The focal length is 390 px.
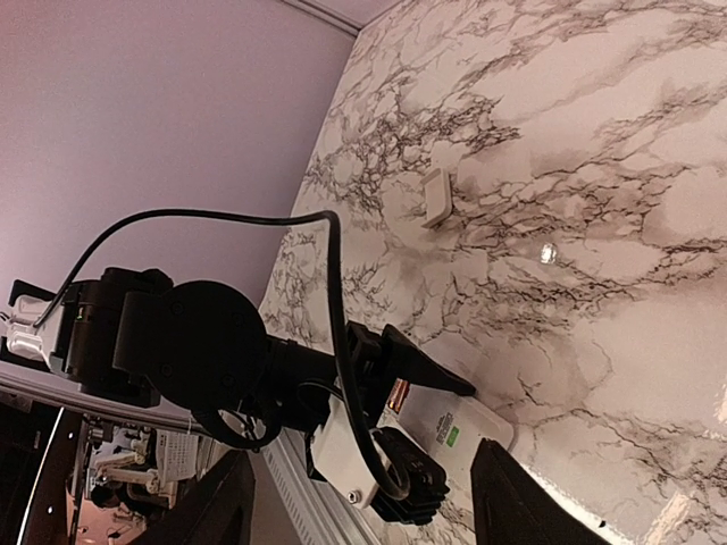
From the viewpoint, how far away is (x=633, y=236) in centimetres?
19.4

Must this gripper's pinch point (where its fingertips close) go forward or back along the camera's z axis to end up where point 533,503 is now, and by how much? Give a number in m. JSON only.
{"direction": "back", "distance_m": 0.031}

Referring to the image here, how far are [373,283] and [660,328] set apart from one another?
0.31 m

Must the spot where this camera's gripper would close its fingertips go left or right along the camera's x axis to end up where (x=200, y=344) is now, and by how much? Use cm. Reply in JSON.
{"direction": "left", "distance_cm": 6.7}

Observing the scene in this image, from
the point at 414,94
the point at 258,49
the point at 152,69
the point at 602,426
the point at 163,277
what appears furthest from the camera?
the point at 258,49

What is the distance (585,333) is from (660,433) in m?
0.08

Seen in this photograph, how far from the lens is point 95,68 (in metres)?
0.61

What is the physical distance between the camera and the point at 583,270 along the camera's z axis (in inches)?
8.69

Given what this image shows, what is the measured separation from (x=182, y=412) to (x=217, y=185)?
0.54m

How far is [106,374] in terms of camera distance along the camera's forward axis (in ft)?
0.64

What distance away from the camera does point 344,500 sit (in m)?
0.37

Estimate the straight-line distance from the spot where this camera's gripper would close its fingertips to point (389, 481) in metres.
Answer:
0.08

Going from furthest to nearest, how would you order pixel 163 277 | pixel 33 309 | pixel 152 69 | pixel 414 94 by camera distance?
1. pixel 152 69
2. pixel 414 94
3. pixel 33 309
4. pixel 163 277

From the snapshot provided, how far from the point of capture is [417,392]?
326 mm

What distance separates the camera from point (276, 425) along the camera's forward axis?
22.0cm

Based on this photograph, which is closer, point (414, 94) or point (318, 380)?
point (318, 380)

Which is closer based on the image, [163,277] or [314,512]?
[163,277]

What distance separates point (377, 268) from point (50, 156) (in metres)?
0.71

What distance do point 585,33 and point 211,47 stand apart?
2.421 feet

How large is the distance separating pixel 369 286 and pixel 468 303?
0.16 metres

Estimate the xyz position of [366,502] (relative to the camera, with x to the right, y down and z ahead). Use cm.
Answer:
(0.6, 11.2, 16.6)

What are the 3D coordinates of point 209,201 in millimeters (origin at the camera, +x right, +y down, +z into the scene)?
(-304, -143, 776)

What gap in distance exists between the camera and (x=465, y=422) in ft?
0.89

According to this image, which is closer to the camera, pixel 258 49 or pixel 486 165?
pixel 486 165

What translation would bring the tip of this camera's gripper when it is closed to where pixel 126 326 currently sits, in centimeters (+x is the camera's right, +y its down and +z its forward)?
(-9.8, -2.7, 5.1)

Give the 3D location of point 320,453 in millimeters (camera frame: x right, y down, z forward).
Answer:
(-20, 108, 214)

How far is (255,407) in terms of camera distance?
21.6cm
